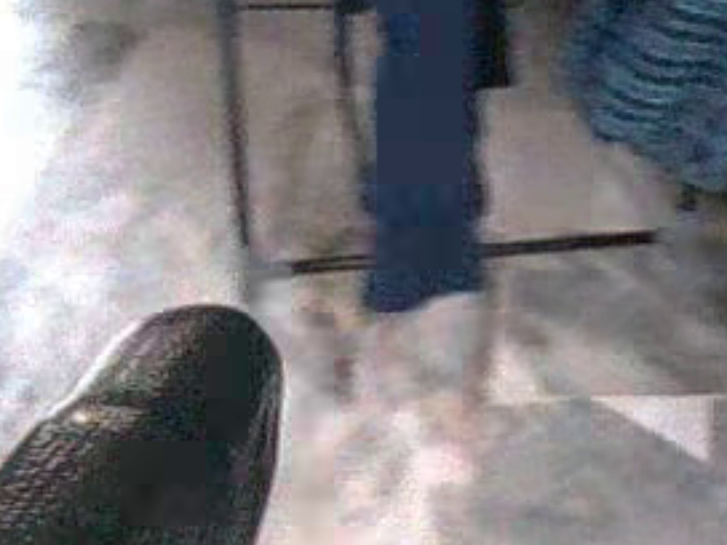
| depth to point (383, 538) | 39 inches |
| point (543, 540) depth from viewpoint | 39 inches |
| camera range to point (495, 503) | 41 inches |
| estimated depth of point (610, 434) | 44 inches |
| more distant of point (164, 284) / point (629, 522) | point (164, 284) |
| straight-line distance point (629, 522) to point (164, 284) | 23 inches |
